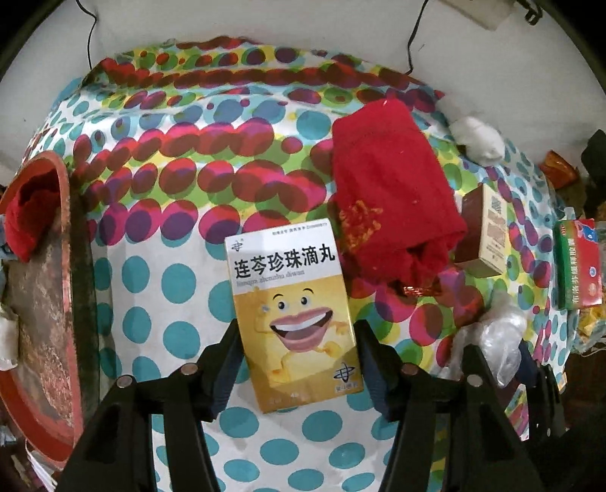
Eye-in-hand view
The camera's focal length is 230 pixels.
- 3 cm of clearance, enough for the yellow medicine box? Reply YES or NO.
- NO
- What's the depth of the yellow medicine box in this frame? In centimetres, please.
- about 10.0 cm
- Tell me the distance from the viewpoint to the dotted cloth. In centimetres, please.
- about 12.4 cm
